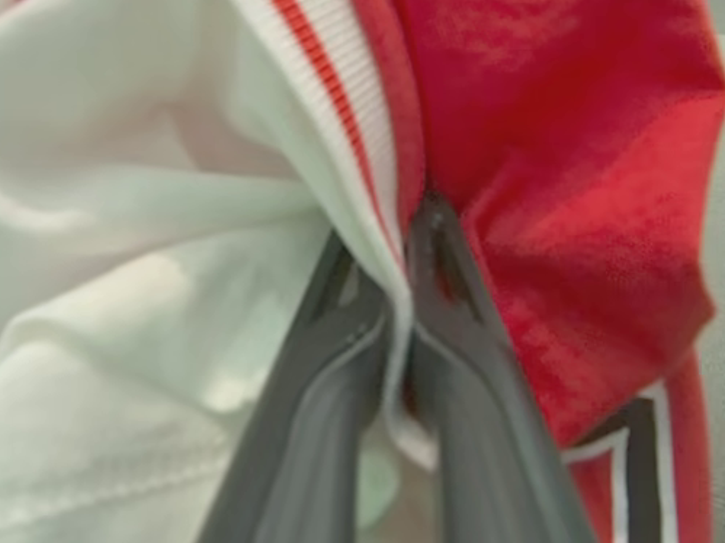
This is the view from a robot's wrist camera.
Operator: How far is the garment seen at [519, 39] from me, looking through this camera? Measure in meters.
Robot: 0.085 m
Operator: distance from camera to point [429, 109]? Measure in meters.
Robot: 0.091 m
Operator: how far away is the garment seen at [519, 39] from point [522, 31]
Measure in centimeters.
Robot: 0.1 cm
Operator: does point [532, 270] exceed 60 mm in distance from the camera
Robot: yes
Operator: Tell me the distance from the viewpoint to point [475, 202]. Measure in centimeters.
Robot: 9.4 cm
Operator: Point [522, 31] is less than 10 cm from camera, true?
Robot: yes
